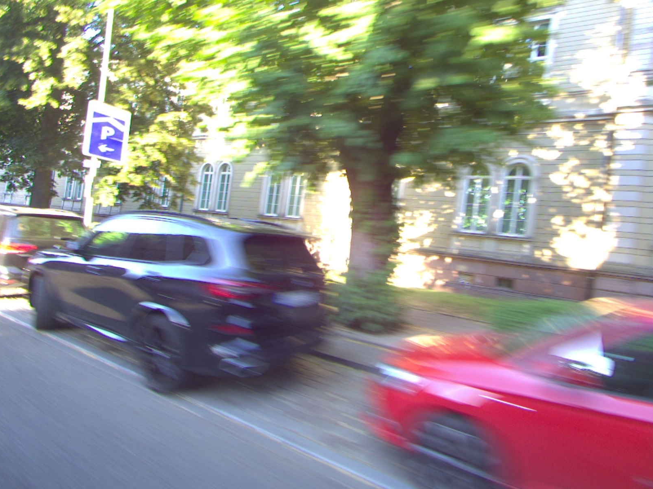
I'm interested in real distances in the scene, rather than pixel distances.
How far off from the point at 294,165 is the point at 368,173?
1.24 meters

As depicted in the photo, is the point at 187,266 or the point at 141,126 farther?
the point at 141,126

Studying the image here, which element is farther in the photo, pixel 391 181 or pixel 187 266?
pixel 391 181

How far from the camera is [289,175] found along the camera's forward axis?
8.23m

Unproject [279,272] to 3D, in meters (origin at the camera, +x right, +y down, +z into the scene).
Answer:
(-0.48, 0.27, 4.14)

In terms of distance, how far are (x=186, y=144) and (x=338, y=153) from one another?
10.1 meters

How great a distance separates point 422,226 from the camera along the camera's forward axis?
19865 millimetres

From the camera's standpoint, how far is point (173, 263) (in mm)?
4182

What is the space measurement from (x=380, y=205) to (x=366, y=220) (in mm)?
403

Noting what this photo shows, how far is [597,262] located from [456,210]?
6237 mm

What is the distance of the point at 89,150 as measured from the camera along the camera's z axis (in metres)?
11.8

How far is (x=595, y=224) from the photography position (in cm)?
1581

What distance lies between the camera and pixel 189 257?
421 centimetres

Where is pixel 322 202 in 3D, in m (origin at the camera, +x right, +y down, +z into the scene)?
(-0.20, -2.35, 23.37)

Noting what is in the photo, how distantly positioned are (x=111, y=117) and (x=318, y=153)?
8255 millimetres

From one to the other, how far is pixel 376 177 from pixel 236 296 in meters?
3.69

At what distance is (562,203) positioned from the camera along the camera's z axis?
16.6 meters

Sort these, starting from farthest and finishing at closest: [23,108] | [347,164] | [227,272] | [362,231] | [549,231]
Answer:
1. [549,231]
2. [23,108]
3. [362,231]
4. [347,164]
5. [227,272]

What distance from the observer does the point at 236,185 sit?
89.7 feet

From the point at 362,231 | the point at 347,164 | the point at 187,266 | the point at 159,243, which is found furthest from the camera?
the point at 362,231

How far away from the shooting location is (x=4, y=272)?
7142mm

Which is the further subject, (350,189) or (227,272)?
(350,189)

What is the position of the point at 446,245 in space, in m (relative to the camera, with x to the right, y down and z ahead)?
(5.78, 0.02, 19.14)
